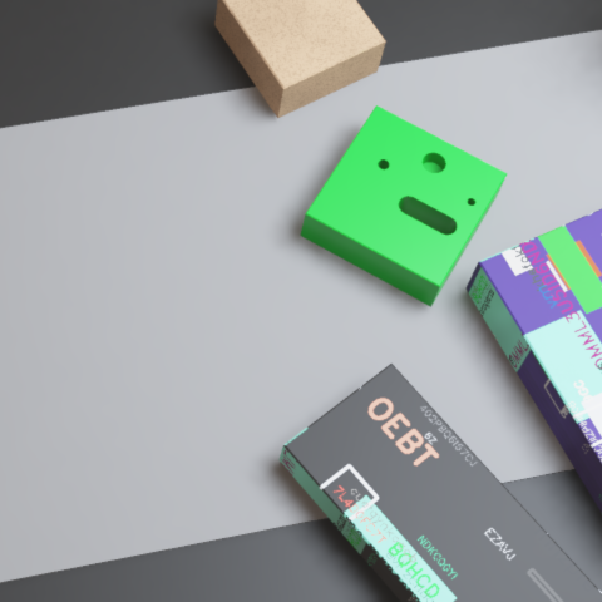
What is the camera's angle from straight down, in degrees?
Roughly 26 deg

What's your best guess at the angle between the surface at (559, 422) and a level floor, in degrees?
Roughly 90 deg

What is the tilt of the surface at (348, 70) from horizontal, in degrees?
Roughly 90 deg

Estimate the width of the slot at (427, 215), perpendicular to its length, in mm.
Roughly 10 millimetres

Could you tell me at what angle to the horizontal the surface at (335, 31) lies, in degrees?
Roughly 0 deg

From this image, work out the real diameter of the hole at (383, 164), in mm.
Roughly 6 millimetres

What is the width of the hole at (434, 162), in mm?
Roughly 12 millimetres

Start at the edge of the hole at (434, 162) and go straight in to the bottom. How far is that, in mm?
Roughly 10 millimetres

